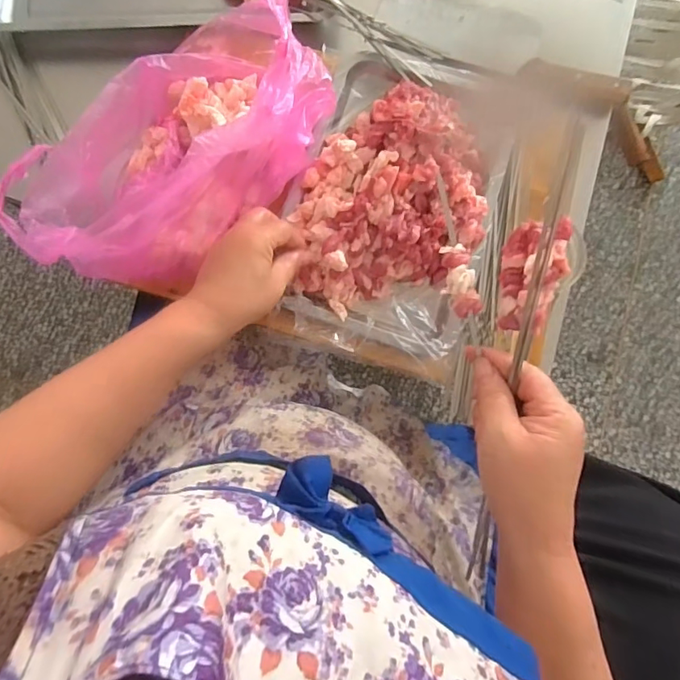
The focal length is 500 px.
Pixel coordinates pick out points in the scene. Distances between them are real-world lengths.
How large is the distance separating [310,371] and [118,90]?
348mm

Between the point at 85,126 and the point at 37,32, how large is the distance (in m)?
0.26

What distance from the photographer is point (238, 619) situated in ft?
0.69

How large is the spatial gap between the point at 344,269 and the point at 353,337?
6.7 centimetres

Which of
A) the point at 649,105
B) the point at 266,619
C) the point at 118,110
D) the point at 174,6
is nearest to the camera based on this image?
the point at 266,619

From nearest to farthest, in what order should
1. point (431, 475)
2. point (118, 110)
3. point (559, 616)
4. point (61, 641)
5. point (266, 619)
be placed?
point (61, 641) → point (266, 619) → point (559, 616) → point (118, 110) → point (431, 475)

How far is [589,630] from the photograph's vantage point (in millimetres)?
364

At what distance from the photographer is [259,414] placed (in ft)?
1.47

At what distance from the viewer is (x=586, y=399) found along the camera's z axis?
1.04 m

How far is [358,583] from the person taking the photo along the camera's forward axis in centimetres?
24.8

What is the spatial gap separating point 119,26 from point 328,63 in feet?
1.01

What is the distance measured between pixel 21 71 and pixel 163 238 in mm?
332

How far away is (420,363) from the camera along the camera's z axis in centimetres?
51.1

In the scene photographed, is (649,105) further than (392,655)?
Yes

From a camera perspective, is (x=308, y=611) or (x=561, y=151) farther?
(x=561, y=151)

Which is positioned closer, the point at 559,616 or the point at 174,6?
the point at 559,616

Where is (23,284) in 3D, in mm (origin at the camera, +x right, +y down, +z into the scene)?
(-642, -118, 948)

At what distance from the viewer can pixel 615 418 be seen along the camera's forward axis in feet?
3.44

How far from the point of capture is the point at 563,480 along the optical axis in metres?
0.36

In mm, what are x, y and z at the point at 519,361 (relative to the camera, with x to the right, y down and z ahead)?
(125, 10, 379)

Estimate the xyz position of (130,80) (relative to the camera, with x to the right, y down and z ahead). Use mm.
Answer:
(-206, -256, 440)

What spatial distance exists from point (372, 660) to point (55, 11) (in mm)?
734

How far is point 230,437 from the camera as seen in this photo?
1.382 feet
